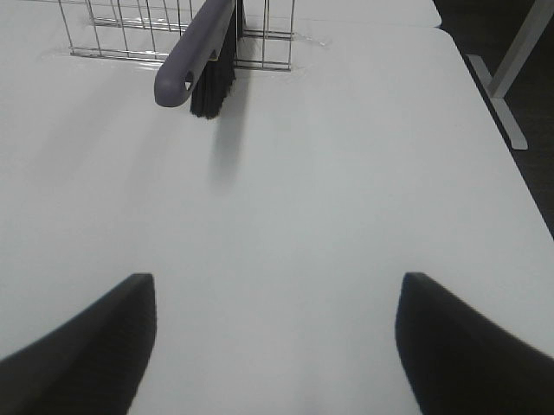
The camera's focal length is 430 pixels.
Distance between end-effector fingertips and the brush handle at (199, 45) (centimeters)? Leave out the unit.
32.7
